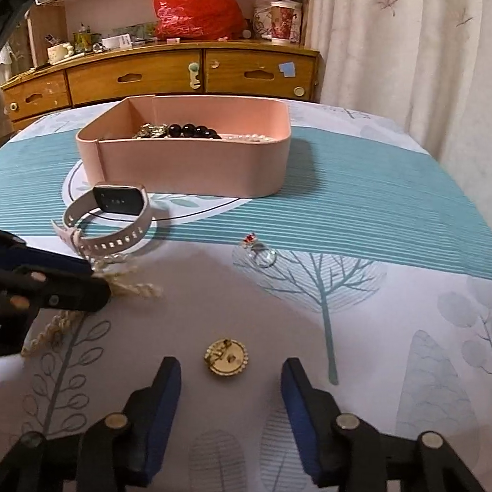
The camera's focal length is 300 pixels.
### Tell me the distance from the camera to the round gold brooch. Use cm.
Approx. 12.8 cm

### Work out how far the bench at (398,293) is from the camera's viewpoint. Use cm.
Approx. 15.8 cm

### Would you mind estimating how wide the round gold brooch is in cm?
Approx. 1.9 cm

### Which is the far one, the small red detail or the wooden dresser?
The wooden dresser

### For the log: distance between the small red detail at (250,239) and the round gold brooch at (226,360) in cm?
Approx. 7.7 cm

